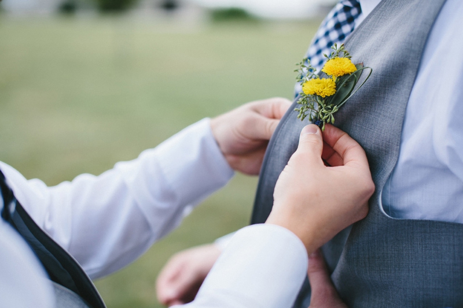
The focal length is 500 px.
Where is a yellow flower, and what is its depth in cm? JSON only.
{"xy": [338, 67], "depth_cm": 52.9}
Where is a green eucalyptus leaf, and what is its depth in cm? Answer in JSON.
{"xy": [346, 86], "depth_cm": 54.2}
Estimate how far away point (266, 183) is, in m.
0.647
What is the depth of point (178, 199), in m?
0.768
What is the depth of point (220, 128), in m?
0.759
